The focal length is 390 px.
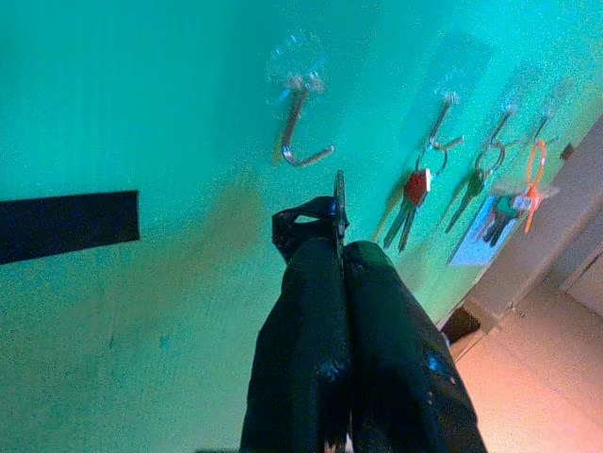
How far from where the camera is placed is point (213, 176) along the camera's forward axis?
0.375 ft

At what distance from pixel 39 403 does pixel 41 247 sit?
0.211ft

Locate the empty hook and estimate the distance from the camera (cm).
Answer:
[292, 116], 11.8 cm

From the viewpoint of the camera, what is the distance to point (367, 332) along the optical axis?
6.6cm

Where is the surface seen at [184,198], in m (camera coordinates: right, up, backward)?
(-0.035, 0.008, -0.113)

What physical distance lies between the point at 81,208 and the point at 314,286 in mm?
64

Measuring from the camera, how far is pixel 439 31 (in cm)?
14.2

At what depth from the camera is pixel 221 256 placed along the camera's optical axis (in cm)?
13.8

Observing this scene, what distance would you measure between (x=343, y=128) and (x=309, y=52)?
0.112ft

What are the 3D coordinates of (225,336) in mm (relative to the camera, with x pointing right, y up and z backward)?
(-35, -49, -172)

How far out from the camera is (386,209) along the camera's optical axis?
0.669 ft

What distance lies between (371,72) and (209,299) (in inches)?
4.00

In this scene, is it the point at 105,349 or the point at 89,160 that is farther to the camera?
the point at 105,349

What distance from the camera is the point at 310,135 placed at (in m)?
0.128

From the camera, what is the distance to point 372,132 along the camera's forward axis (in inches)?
5.97

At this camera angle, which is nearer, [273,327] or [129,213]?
[273,327]

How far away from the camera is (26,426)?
0.418 feet

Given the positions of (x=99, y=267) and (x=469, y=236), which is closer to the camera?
(x=99, y=267)

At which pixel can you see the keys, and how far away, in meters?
[333,209], 0.109 meters
